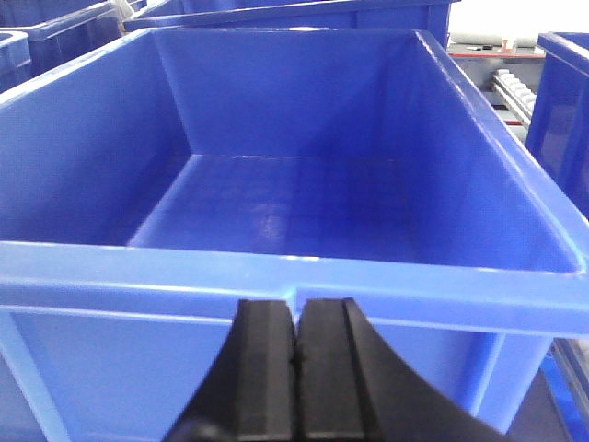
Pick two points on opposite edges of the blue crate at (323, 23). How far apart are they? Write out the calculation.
Physical size: about 46.9 cm
Edges: (125, 23), (447, 23)
Size in pixels = 447 - 125 = 322 px
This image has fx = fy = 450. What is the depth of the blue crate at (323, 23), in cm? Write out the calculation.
Distance = focal length * physical size / size in pixels = 450 * 46.9 / 322 = 65.5 cm
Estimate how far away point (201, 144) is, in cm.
64.7
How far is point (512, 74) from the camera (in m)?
1.132
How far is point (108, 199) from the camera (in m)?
0.472
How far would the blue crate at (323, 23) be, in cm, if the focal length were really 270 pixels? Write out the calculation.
Distance = focal length * physical size / size in pixels = 270 * 46.9 / 322 = 39.3 cm
